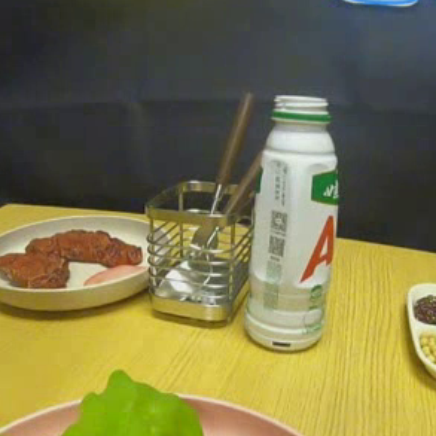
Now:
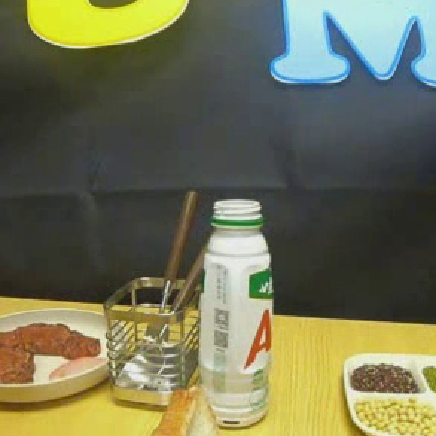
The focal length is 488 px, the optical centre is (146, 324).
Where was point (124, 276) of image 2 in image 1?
[171, 181]
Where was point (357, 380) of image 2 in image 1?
[422, 311]
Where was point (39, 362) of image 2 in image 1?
[74, 269]
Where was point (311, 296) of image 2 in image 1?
[375, 222]
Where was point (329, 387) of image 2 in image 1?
[391, 316]
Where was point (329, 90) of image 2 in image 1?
[397, 13]
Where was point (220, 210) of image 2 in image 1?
[282, 103]
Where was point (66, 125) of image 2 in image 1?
[117, 35]
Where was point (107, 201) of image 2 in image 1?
[160, 113]
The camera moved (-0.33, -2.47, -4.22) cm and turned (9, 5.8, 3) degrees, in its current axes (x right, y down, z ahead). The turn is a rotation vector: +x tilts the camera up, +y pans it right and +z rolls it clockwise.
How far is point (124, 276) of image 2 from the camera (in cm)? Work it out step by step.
Match in image 1: (171, 181)
Lens distortion: too large to triangulate
Estimated depth ≈ 76.4 cm
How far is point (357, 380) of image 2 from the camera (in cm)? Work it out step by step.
Match in image 1: (422, 311)
Lens distortion: too large to triangulate
Estimated depth ≈ 44.6 cm
